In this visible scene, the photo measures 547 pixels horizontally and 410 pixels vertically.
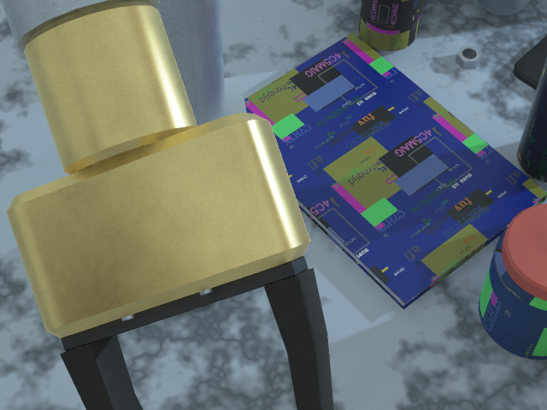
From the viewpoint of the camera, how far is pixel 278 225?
38.3 centimetres

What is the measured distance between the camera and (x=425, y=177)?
0.838m

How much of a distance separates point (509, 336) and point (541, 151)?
0.541 ft

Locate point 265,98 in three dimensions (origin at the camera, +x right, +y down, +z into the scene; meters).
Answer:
(-0.007, -0.092, 0.887)

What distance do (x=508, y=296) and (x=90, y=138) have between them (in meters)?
0.403

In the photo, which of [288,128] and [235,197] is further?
[288,128]

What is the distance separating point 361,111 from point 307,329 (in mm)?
512

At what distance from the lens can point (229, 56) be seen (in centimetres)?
92.9

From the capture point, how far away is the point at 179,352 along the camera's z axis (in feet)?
2.485

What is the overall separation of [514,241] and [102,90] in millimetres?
393

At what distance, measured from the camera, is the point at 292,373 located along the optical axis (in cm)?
39.0

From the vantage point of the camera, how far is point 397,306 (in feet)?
2.560

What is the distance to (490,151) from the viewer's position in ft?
2.801

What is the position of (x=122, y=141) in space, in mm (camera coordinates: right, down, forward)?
(-57, -24, 386)

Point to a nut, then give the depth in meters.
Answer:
[467,61], 0.912 meters

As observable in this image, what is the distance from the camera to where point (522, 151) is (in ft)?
2.760

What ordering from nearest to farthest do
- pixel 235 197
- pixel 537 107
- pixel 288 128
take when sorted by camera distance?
1. pixel 235 197
2. pixel 537 107
3. pixel 288 128

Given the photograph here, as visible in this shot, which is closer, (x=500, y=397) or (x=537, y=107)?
(x=500, y=397)
